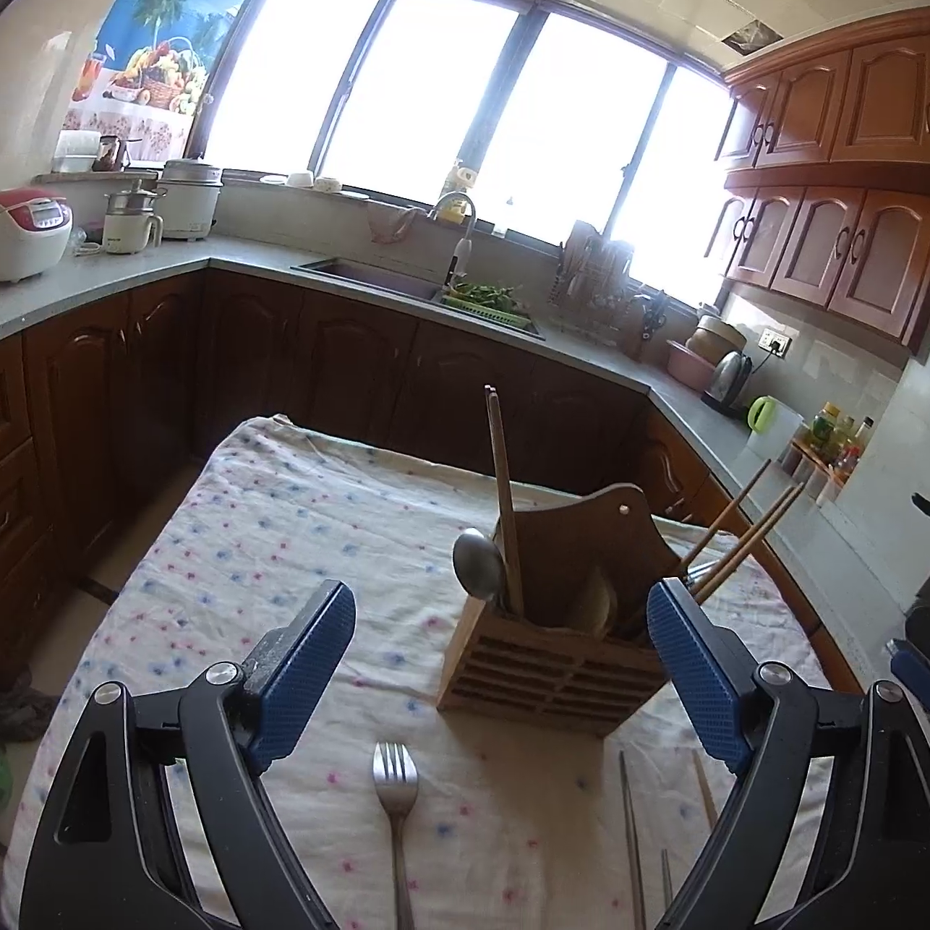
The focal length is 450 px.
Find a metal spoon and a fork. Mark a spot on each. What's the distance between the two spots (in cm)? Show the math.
Metal spoon: at (479, 562), depth ~ 20.6 cm
Fork: at (396, 793), depth ~ 20.9 cm
Gap across the image ~ 16.0 cm
Depth gap = 20.9 - 20.6 = 0.3 cm
Total distance = sqrt(gap across the image**2 + depth gap**2) = sqrt(16.0**2 + 0.3**2) = 16.0 cm
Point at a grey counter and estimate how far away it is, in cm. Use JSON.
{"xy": [158, 272], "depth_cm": 81.4}
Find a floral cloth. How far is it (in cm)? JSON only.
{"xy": [266, 511], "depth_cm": 39.1}
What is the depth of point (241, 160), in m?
1.447
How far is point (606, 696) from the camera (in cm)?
27.2
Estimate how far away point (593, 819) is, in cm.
23.5
